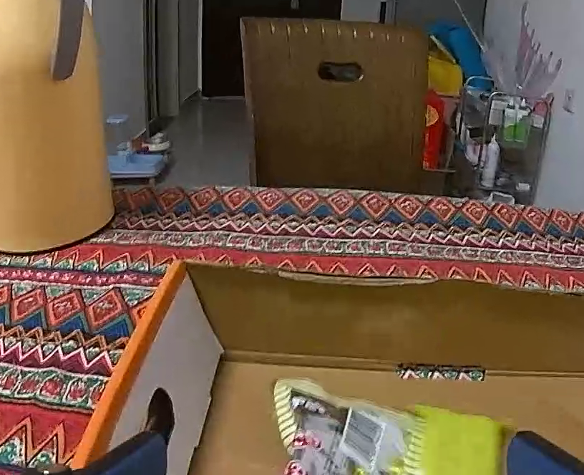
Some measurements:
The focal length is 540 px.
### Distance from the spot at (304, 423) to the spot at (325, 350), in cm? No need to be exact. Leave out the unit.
8

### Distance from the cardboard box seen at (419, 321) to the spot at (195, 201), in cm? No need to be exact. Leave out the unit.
32

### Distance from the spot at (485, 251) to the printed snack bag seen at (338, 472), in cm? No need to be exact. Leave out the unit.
32

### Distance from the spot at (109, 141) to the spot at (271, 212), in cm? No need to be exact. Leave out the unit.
254

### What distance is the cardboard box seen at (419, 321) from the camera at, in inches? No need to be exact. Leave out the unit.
12

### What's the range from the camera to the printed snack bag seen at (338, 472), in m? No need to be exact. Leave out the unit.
0.23

